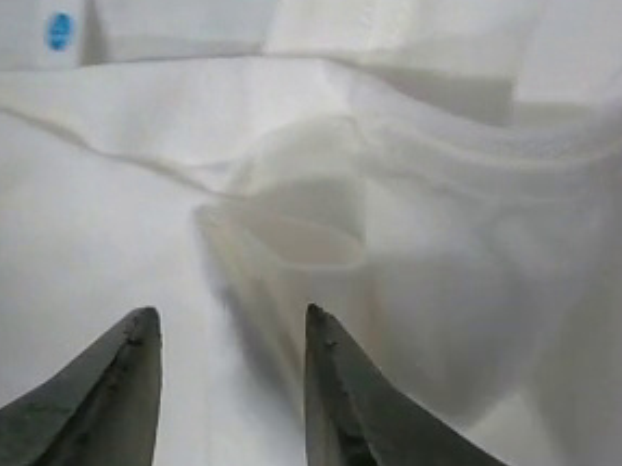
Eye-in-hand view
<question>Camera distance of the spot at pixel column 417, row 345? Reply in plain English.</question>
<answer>About 6.0 inches.</answer>
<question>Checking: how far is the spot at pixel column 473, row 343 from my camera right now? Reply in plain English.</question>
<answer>Looks like 5.8 inches.</answer>
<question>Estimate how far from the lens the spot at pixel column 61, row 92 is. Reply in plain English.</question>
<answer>7.5 inches from the camera.</answer>
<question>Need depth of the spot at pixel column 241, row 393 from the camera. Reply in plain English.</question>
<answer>7.0 inches from the camera.</answer>
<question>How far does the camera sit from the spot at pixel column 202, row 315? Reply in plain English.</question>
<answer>Its depth is about 7.0 inches.</answer>
